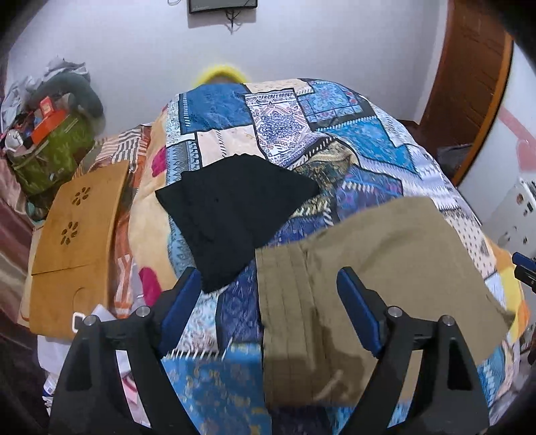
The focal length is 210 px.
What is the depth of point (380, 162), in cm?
38.0
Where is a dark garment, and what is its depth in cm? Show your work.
Position in the image: (227, 207)
Edges: (184, 238), (306, 177)
Size in pixels = √((306 − 184)² + (238 − 177)²) = 136 px
Real size ≈ 25.1 cm
Distance = focal length × real size ÷ size in pixels = 210 × 25.1 ÷ 136 = 38.8 cm
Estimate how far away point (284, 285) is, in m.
0.191
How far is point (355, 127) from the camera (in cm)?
54.4
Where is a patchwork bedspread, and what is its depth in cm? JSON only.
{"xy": [373, 172], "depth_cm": 34.2}
